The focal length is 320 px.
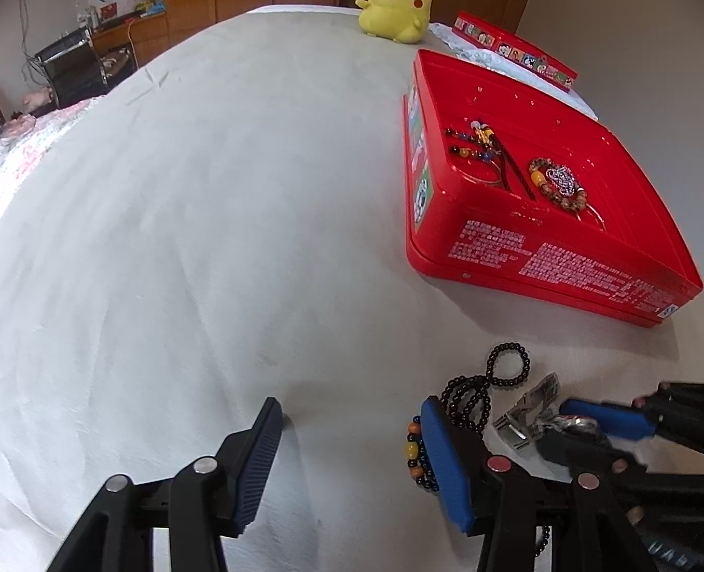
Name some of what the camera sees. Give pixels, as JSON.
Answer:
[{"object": "red box", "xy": [636, 218]}, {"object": "band", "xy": [534, 409]}, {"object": "yellow Pikachu plush", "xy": [395, 4]}, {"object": "red lid", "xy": [512, 52]}]

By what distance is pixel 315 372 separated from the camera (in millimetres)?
136

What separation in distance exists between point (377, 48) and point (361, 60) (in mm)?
99

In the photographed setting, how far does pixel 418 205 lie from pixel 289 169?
9.6 centimetres

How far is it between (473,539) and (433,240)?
14.4 centimetres

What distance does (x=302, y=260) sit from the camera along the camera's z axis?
16.7 centimetres

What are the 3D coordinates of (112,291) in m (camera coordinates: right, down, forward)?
(-0.133, -0.001, 0.141)

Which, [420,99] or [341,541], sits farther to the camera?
[420,99]

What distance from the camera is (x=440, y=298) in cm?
16.6

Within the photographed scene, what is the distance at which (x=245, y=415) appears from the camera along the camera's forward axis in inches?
4.75

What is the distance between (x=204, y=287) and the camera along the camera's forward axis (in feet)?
0.494

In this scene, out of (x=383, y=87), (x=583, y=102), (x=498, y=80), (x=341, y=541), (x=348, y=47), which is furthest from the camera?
(x=583, y=102)

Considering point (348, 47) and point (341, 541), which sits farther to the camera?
point (348, 47)

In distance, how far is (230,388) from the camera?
12.6 cm

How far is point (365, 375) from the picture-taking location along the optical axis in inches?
5.43

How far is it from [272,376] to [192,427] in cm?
4.3

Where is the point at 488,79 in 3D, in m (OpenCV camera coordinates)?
(0.136, -0.215, 0.254)

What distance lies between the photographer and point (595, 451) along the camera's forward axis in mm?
92
